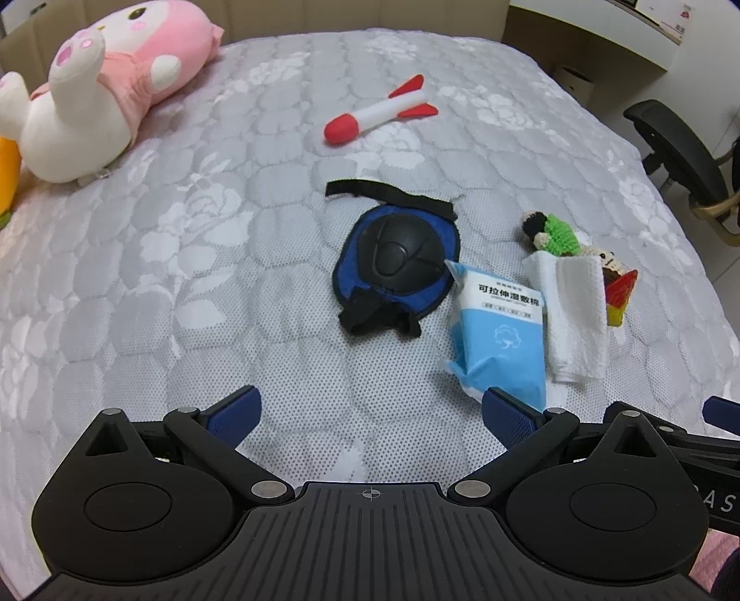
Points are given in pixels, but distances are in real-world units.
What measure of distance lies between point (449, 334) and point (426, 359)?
0.03 metres

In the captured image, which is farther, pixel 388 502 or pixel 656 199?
pixel 656 199

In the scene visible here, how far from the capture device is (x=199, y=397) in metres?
0.23

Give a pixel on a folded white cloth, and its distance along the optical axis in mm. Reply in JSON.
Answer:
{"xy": [576, 315], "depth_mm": 238}

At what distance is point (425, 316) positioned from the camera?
0.28 m

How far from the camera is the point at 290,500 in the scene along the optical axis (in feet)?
0.20

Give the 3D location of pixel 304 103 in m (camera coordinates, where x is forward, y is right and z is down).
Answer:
(0.438, -0.097, -0.294)

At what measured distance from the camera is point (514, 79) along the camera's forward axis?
0.54 m

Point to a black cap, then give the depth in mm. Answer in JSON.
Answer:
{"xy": [398, 259], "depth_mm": 273}

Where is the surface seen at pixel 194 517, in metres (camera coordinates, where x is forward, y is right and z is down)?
(0.048, -0.032, 0.039)

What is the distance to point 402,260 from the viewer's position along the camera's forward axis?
27.2cm

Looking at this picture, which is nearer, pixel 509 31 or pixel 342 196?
pixel 342 196

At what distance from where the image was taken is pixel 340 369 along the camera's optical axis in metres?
0.26

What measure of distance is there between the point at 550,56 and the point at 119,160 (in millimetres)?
1860

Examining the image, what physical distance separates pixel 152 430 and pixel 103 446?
17 mm

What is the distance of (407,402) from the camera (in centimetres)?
24.5

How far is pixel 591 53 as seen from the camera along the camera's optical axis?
3.784 feet

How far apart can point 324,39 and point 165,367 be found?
2.383ft
